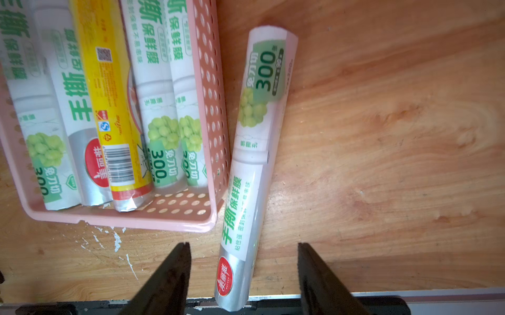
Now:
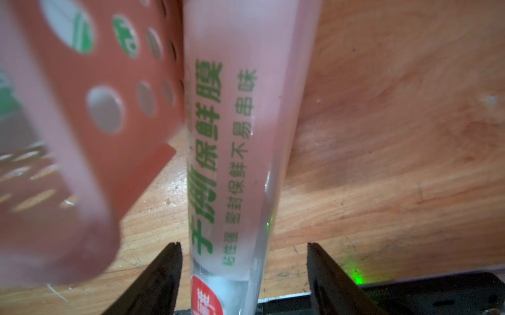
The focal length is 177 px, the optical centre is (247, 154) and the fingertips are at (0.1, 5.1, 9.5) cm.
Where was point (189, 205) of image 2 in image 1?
[224, 222]
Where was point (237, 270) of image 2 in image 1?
[241, 253]
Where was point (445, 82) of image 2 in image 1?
[338, 182]
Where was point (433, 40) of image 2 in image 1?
[329, 165]
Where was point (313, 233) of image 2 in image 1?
[285, 251]
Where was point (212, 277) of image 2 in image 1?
[230, 256]
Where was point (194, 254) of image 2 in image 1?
[223, 244]
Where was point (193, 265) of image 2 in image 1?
[222, 250]
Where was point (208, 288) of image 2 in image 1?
[227, 262]
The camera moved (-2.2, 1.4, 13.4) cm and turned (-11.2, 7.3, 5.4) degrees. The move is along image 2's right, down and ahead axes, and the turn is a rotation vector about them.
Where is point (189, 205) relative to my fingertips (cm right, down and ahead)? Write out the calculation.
Match in image 1: (224, 222)
Lens distortion: small
Corrected for the turn = (224, 222) rotated by (11.2, -7.3, -5.4) degrees = (207, 188)
Disparity in x = 207 - 189 = 18 px
Pixels from centre = 207 - 247 = -40 px
Depth = (focal length * move right - pixels from centre * move ahead) / disparity = (177 * (-2.2) - (-40) * 13.4) / 18 = (-389.4 - (-536)) / 18 = 146.6 / 18 = 8.1 cm
Right of the camera: about -2.7 cm
Down from the camera: about 2.2 cm
From the fingertips = (right, down, depth) - fingertips = (-2.7, 2.2, 8.1) - (0.1, 5.1, 9.5) = (-2.8, -2.9, -1.4) cm
Would closing now pinch that exact spot? no
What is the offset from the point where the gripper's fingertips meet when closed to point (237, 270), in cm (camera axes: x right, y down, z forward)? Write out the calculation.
Match in image 1: (241, 253)
Lens distortion: small, but non-square pixels can throw off triangulation
Depth: about 8.8 cm
Right of the camera: about -0.5 cm
Down from the camera: about 5.4 cm
From the fingertips = (right, down, depth) - fingertips = (-0.5, 5.4, 8.8) - (0.1, 5.1, 9.5) = (-0.6, 0.3, -0.7) cm
Would closing now pinch that exact spot? yes
